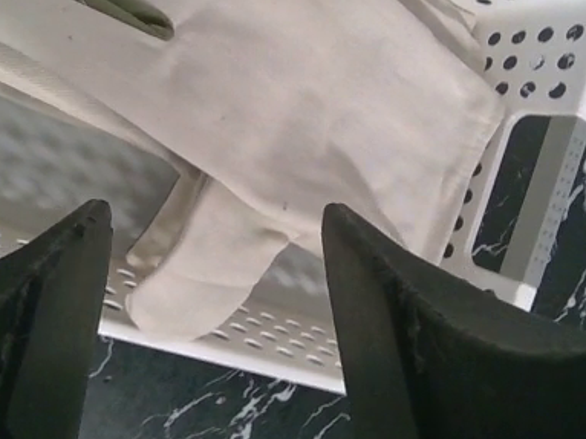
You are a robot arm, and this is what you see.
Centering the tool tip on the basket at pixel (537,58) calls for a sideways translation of sixteen centimetres to the right.
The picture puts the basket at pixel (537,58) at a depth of thirty centimetres.
